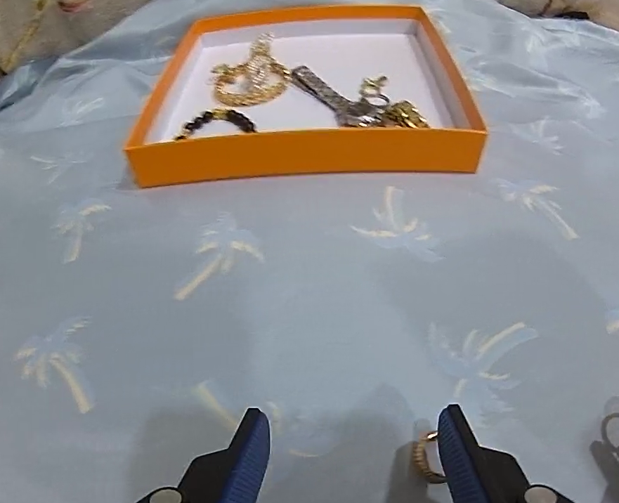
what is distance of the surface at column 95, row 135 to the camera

11.7 inches

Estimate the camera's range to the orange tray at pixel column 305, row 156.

9.2 inches

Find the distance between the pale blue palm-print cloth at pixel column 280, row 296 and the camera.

7.0 inches

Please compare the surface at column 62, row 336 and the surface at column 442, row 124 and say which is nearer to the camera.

the surface at column 62, row 336

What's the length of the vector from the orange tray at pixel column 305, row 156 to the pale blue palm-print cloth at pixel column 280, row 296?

3.6 inches

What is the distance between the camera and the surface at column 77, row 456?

5.0 inches

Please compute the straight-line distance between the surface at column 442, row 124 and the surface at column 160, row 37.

11.0 inches

